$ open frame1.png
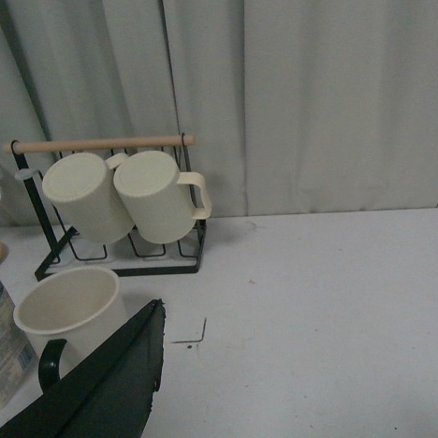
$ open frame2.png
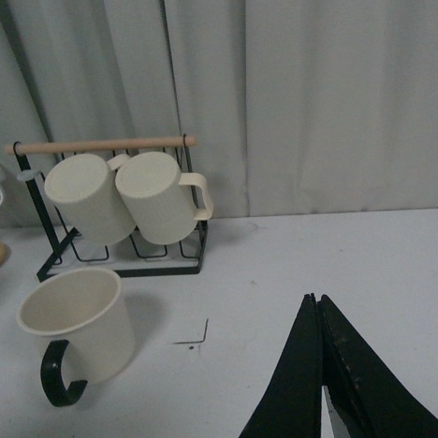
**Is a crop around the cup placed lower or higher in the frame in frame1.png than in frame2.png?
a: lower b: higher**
b

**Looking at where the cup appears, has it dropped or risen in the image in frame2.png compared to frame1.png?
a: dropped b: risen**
a

